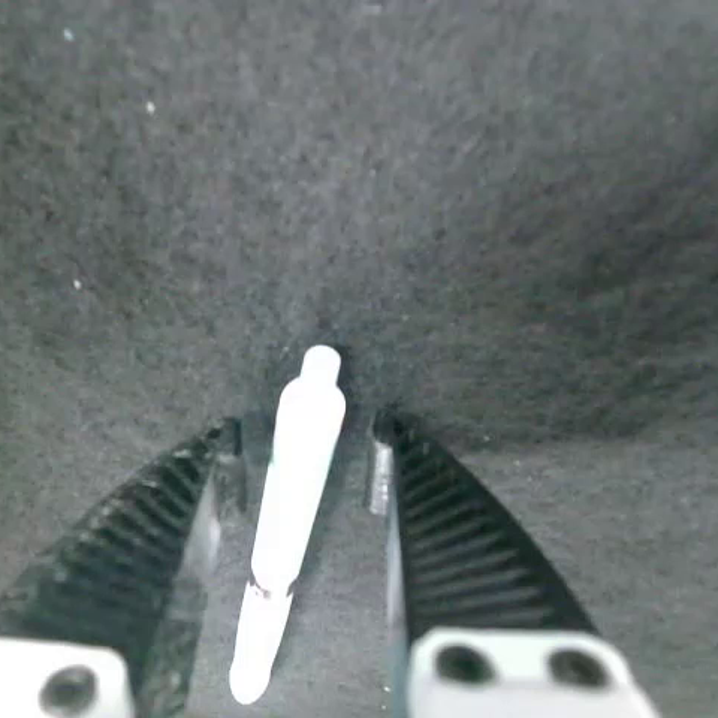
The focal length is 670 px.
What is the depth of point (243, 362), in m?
0.116
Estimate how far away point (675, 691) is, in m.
0.167
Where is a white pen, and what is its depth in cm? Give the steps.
Position in the image: (289, 507)
Opposite edges: (257, 518), (311, 531)
Size in pixels = √((311 - 257)² + (531 - 518)²) = 56 px
True size ≈ 1.1 cm
Depth = focal length × true size / size in pixels = 670 × 1.1 / 56 = 13.2 cm
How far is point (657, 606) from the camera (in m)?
0.144
